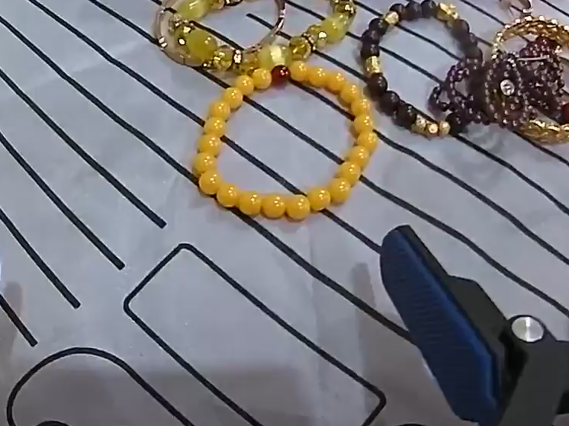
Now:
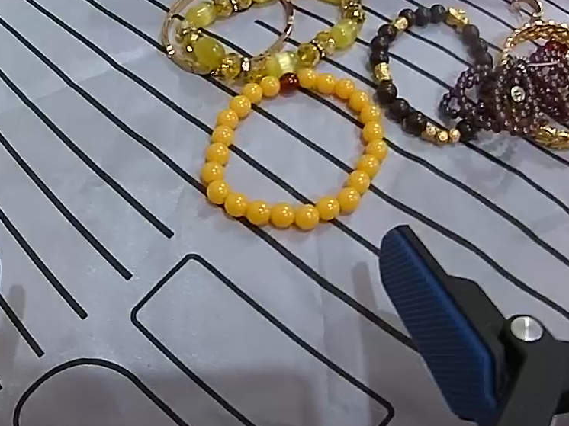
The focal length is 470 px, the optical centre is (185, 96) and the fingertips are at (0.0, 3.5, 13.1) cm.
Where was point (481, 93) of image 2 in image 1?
[471, 87]
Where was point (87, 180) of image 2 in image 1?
[80, 171]
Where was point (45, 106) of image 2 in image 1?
[38, 97]
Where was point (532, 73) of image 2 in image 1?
[521, 67]
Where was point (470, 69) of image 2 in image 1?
[460, 63]
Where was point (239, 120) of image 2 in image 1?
[231, 112]
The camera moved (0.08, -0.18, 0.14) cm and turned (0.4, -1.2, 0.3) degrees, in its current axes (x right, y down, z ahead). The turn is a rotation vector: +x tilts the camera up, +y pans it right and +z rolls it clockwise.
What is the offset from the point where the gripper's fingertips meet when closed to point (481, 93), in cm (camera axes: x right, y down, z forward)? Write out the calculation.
In image 1: (471, 87)
Lens distortion: too large to triangulate
Depth by eye ≈ 15.0 cm
Right of the camera ≈ 11.0 cm
Down from the camera ≈ -0.1 cm
Offset = (right, down, depth) − fingertips = (11.0, -0.1, 15.0) − (0.0, 3.5, 13.1) = (11.0, -3.6, 1.9) cm
Is that point where the fingertips would close? no
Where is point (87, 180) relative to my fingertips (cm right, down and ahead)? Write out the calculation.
In image 1: (80, 171)
Lens distortion: small
With the camera's turn undone = (80, 171) rotated by (-0.4, 1.2, -0.3) degrees = (91, 175)
Shift in y = 175 − 180 = -5 px, too small to triangulate
Depth by eye ≈ 16.2 cm
Right of the camera ≈ -3.5 cm
Down from the camera ≈ 3.0 cm
Offset = (right, down, depth) − fingertips = (-3.5, 3.0, 16.2) − (0.0, 3.5, 13.1) = (-3.5, -0.5, 3.1) cm
Is that point where the fingertips would close? no
